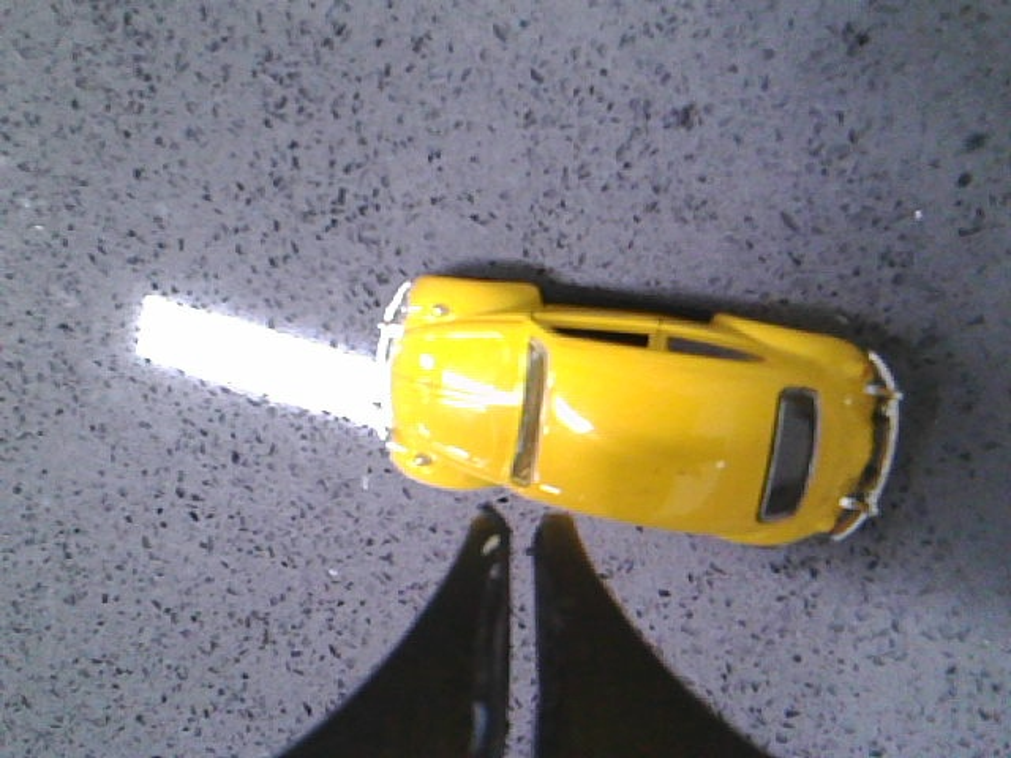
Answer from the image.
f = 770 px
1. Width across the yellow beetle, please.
~4.1cm.
